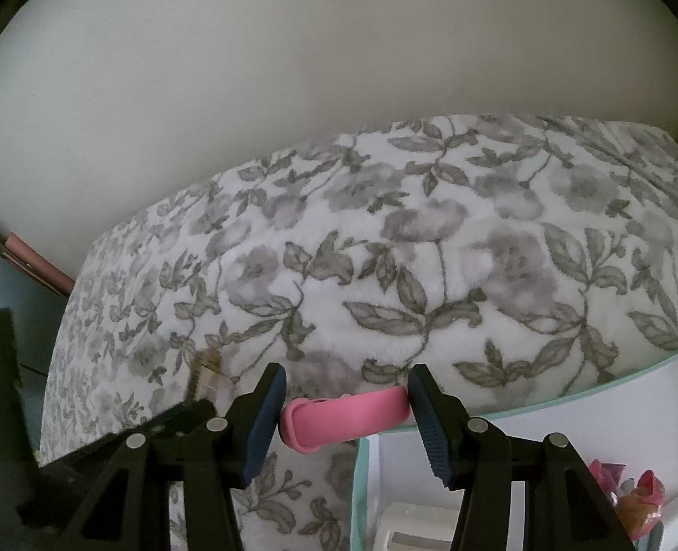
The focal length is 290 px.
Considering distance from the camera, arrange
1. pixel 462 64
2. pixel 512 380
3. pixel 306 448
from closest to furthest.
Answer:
pixel 306 448 < pixel 512 380 < pixel 462 64

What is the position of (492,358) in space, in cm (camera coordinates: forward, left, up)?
(15.3, -9.4, -4.9)

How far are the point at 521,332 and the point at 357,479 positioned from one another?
0.13 m

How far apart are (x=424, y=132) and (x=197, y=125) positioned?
1.078 feet

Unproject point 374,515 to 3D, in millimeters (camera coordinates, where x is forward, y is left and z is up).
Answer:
(124, -20, -139)

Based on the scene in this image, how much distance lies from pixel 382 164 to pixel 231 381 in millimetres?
245

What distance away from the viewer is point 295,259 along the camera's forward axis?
25.1cm

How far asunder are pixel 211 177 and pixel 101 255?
39.5 cm

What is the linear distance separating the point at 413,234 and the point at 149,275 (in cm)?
35.9

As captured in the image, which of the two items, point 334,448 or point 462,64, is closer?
point 334,448

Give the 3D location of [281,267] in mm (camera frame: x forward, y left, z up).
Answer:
(252, 51, 7)

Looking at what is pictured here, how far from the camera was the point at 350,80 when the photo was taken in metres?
0.30

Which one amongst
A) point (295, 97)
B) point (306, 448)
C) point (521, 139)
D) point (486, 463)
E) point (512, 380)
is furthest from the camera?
point (295, 97)

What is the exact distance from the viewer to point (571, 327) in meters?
0.14

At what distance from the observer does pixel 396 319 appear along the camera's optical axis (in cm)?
18.8

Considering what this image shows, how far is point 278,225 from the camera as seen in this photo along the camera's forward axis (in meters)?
0.28

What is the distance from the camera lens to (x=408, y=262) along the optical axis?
0.20 meters

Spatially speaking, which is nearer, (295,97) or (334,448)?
(334,448)

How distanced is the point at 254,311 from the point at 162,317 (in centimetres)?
14.7

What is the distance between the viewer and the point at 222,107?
0.34 meters

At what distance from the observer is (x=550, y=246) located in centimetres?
16.4

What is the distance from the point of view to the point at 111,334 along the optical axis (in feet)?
1.09

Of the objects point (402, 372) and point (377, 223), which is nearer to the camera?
point (402, 372)
